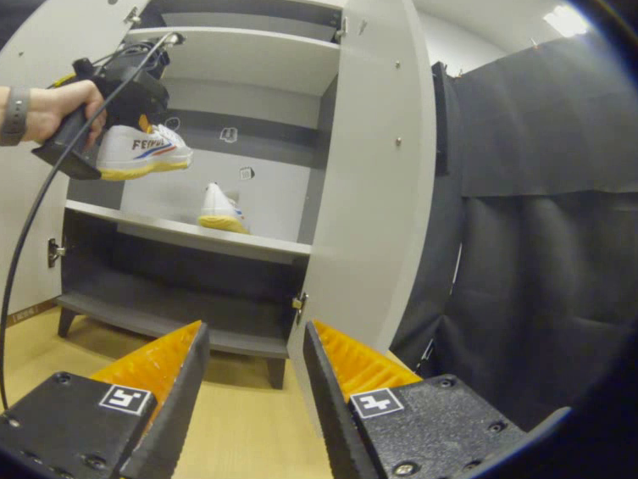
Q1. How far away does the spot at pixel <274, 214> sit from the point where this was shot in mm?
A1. 680

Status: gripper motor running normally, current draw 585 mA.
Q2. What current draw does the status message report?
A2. The reported current draw is 585 mA.

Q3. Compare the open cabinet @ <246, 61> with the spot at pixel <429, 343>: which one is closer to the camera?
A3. open cabinet @ <246, 61>

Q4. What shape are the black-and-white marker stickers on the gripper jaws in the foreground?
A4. Square

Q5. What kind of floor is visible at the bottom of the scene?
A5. A light, wood-coloured floor

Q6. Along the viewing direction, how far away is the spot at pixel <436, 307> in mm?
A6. 1115

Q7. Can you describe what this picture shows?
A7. A hand holding a black gripper device has hold of a white sneaker in front of an open cabinet, where another white shoe sits on a shelf, with a second gripper's jaws in the foreground.

